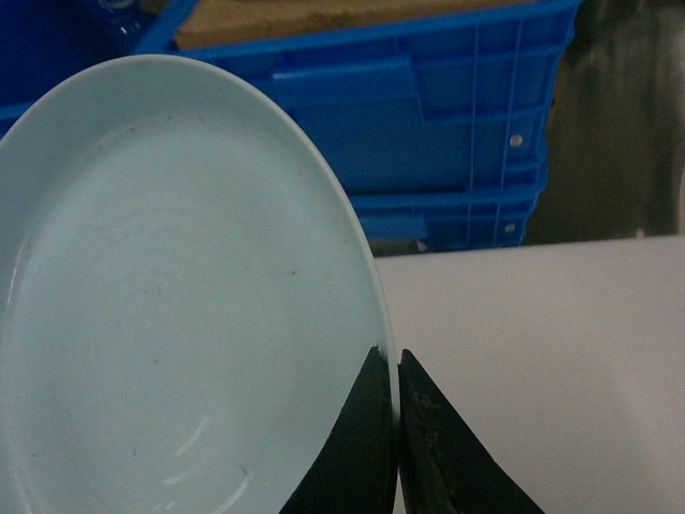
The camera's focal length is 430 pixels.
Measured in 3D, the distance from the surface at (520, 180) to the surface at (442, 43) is 147 mm.
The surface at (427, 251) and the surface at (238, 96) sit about 368 mm from each other.
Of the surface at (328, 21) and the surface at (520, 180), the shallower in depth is the surface at (328, 21).
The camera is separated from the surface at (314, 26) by 319 mm.
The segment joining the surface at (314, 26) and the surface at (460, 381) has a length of 298 mm.
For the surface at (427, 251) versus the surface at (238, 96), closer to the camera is the surface at (238, 96).
